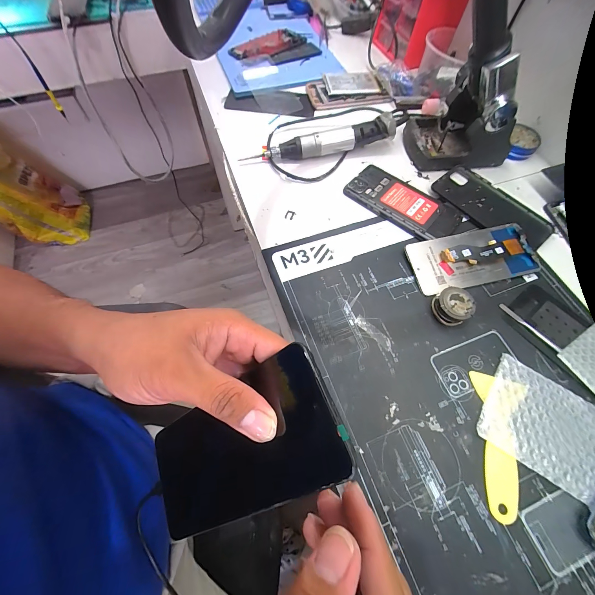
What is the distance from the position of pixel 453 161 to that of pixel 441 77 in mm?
232

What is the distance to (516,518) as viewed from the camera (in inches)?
9.42

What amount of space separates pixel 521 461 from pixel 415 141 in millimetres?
434

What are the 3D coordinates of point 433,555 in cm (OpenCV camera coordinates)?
(11.2, 21.3, 22.8)

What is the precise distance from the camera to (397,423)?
0.27 metres

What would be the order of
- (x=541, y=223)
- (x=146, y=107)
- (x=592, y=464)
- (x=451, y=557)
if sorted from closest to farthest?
1. (x=451, y=557)
2. (x=592, y=464)
3. (x=541, y=223)
4. (x=146, y=107)

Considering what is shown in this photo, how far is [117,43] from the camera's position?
0.63m

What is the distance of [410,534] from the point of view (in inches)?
9.16

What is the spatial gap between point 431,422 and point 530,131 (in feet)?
1.66

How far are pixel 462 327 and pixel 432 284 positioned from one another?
5.9cm

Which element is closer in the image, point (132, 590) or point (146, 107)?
point (132, 590)

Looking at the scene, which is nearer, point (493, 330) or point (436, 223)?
point (493, 330)

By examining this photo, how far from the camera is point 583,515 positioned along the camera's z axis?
0.24m

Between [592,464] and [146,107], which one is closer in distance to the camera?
[592,464]

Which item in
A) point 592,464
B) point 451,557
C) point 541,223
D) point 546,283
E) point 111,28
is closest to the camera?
point 451,557

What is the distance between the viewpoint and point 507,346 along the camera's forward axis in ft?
1.01

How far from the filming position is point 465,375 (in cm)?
29.3

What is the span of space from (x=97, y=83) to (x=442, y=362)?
1.02 m

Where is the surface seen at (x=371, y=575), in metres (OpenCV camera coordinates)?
(0.034, 0.127, 0.127)

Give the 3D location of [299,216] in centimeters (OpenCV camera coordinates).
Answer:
(0.3, -11.3, 38.3)

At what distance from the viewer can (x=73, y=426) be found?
0.779 feet

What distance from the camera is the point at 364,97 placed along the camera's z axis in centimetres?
49.0

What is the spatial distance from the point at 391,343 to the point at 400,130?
37.0cm
